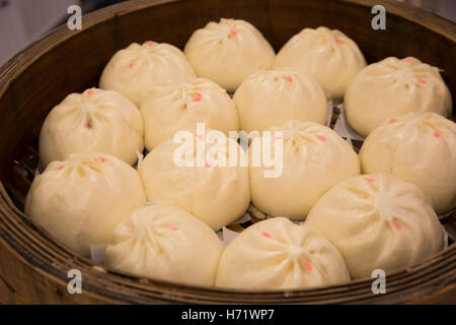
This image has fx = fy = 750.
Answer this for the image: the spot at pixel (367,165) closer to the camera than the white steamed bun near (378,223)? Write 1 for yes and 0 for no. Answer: 0
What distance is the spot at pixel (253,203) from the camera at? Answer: The spot at pixel (253,203) sits about 56.8 cm away.
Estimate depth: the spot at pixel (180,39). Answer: It's roughly 70.5 cm from the lens.
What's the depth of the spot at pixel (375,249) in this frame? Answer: 48.8 cm or so.
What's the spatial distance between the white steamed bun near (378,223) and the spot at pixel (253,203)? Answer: approx 11.2 cm
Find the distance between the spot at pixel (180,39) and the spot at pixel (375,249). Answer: Just about 31.1 cm.
